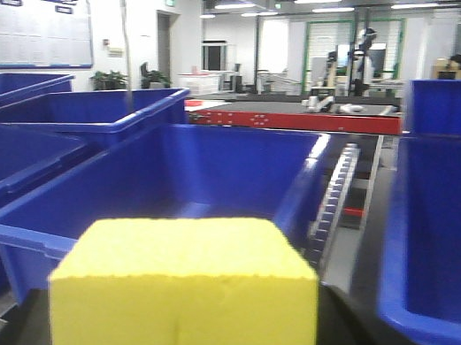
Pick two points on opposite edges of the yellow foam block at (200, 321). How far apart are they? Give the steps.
Physical size ≈ 5.0 cm
Opposite edges: (49, 321), (317, 321)
Size in the image = 317 - 49 = 268 px
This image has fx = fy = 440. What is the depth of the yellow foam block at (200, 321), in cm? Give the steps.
Distance = focal length × physical size / size in the image = 440 × 5.0 / 268 = 8.2 cm
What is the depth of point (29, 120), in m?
1.343
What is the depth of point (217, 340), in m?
0.081
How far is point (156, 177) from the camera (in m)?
0.987
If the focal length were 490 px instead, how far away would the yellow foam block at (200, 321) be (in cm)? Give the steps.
Distance = focal length × physical size / size in the image = 490 × 5.0 / 268 = 9.1 cm
